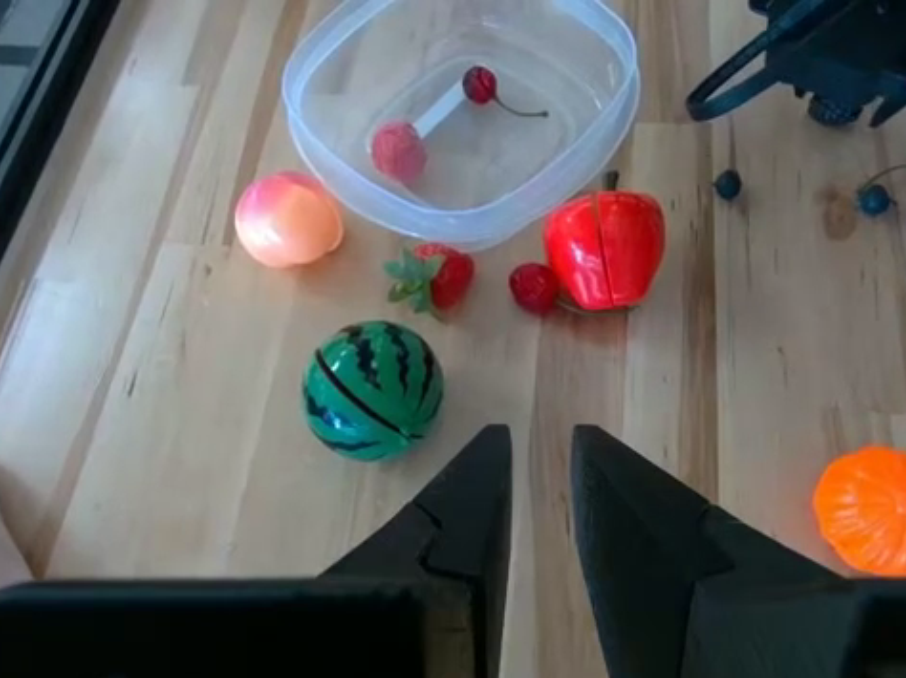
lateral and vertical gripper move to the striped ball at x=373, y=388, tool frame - Left: 60 millimeters / down: 45 millimeters.
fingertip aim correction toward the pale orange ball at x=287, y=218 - Left: 115 millimeters / up: 12 millimeters.
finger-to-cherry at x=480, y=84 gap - 307 millimeters.
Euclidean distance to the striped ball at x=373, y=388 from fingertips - 153 millimeters.
